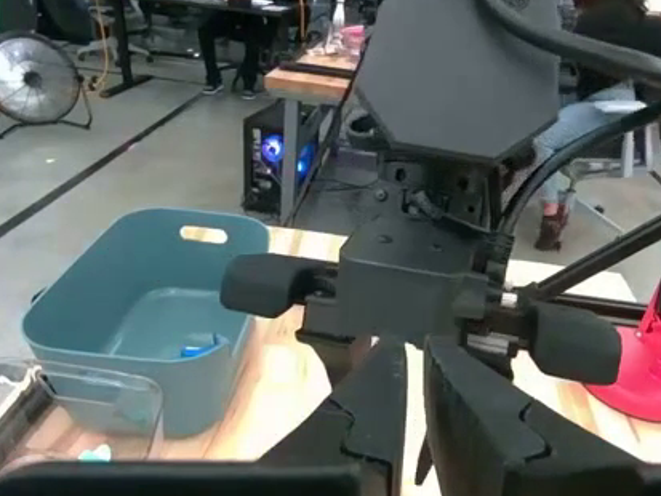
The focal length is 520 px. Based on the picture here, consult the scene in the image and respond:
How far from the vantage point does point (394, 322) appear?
0.196m

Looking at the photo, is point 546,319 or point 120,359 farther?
point 120,359

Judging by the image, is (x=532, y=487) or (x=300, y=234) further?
(x=300, y=234)

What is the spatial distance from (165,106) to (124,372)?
13.169 feet

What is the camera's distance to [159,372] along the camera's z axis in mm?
436

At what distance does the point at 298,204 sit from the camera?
2348mm

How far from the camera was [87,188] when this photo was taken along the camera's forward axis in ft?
9.329

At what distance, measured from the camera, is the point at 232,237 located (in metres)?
0.672

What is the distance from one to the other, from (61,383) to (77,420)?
6.0cm

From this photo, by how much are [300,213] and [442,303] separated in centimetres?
221.9

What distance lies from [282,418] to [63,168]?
2.938 meters

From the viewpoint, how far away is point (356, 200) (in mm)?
2557

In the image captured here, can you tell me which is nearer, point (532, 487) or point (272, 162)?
point (532, 487)

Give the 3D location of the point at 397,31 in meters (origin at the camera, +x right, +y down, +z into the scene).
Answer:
(0.021, -0.068, 0.164)

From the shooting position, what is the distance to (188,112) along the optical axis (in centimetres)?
401.1

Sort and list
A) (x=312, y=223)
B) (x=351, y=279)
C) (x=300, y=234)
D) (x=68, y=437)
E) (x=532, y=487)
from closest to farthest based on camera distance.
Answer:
(x=532, y=487) → (x=351, y=279) → (x=68, y=437) → (x=300, y=234) → (x=312, y=223)

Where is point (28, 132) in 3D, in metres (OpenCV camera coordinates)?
(-1.924, -0.738, 3.460)

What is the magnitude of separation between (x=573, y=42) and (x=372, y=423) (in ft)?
0.466

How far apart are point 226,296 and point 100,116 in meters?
4.025

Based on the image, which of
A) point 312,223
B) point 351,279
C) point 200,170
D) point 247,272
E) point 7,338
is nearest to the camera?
point 351,279

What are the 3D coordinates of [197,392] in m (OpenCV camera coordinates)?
(-0.119, 0.131, 0.473)

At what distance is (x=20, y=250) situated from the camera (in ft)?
7.541

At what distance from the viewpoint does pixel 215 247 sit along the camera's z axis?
2.229 feet
